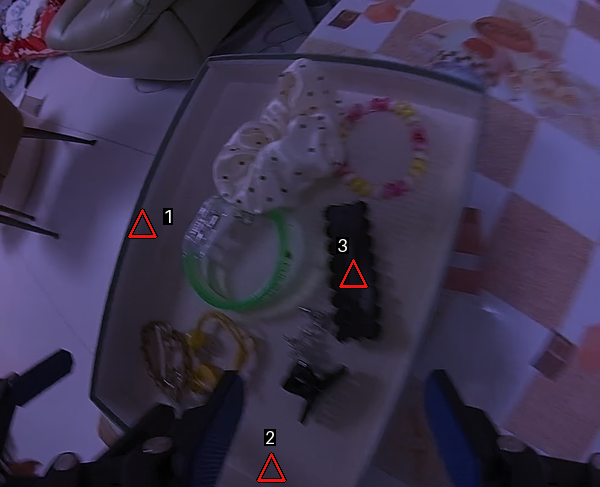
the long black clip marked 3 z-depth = 19.4 centimetres
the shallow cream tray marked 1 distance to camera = 24.3 centimetres
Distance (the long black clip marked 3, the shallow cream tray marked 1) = 16.2 centimetres
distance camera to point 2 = 19.2 centimetres
